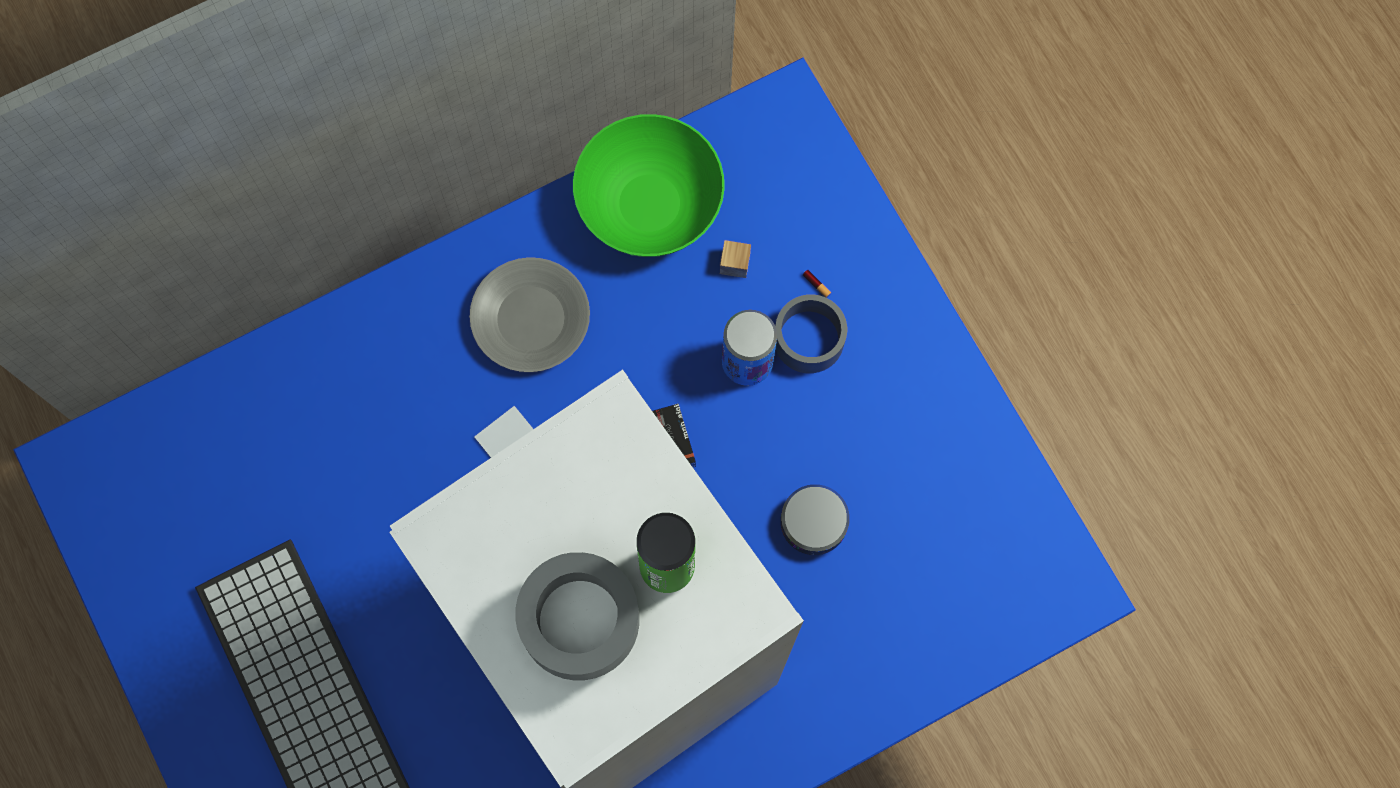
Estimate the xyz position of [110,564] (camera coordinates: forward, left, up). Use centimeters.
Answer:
(235.1, 73.7, -21.3)

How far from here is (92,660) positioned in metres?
3.04

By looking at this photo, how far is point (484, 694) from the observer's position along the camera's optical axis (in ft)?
7.59

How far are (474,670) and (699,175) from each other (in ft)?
2.30

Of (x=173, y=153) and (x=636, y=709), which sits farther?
(x=173, y=153)

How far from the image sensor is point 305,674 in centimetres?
230.0

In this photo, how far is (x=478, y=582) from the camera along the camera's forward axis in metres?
1.81

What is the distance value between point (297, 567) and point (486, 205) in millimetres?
848

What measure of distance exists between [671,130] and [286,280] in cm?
73.8

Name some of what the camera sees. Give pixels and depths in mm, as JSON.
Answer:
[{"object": "plate", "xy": [529, 314], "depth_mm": 2436}]

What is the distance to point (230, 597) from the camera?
2324mm

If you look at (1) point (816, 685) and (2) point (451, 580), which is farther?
(1) point (816, 685)

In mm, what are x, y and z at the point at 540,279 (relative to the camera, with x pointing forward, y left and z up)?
(2444, 207, 149)

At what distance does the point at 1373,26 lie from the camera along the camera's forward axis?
11.003ft

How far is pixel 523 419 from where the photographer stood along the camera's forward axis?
7.874ft

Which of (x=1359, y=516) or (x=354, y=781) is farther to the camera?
(x=1359, y=516)

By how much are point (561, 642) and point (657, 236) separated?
0.81 meters

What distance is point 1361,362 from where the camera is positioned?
319.0 centimetres
